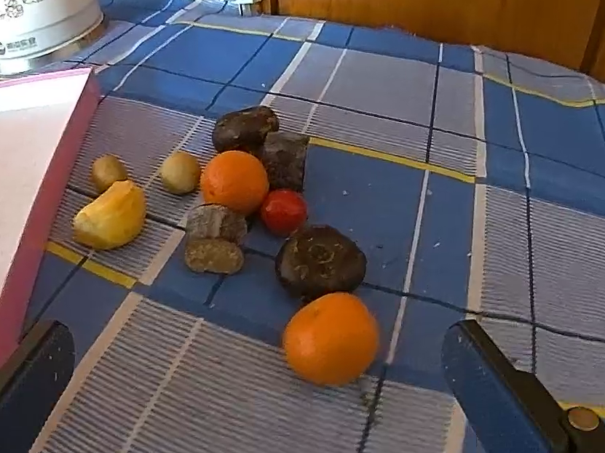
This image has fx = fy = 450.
If the image is turned a quarter turn clockwise, does the small red fruit at (285, 211) end up lower or higher than the white kettle?
Lower.

Would sliding the yellow fruit at (111, 221) a little rightward in the image bring it nearer to the orange at (333, 336)?
Yes.

Of the two sideways gaps around the yellow fruit at (111, 221), is the gap to the left border the larger one?
No.

Looking at the front of a transparency of this image, is the white kettle on the left or right of the small red fruit at (285, 211)?
Left.

Reading the picture upward from its lower edge, which comes last, the orange at (333, 336) or the white kettle?
The white kettle.

